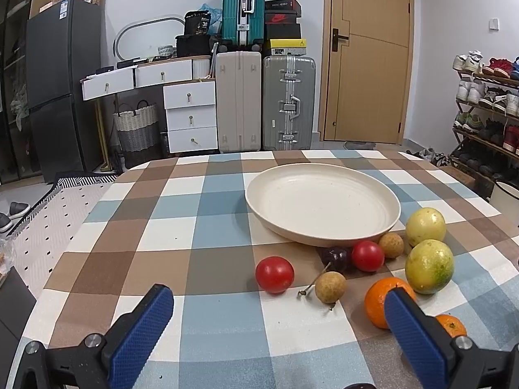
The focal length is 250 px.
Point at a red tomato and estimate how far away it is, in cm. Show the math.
Position in the image: (274, 273)
Endpoints: (259, 262), (289, 286)
Apparent size = √((289 − 259)² + (286 − 262)²) = 38 px
Actual size ≈ 3.2 cm
Depth = focal length × actual size ÷ apparent size = 250 × 3.2 ÷ 38 = 21.1 cm
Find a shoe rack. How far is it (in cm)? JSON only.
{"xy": [468, 136], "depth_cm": 136.0}
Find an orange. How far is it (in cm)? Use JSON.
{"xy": [375, 298], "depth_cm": 17.5}
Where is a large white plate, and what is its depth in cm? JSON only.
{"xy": [315, 204], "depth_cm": 34.1}
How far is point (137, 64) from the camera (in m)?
1.431
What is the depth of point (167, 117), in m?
1.651
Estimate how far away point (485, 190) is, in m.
1.236
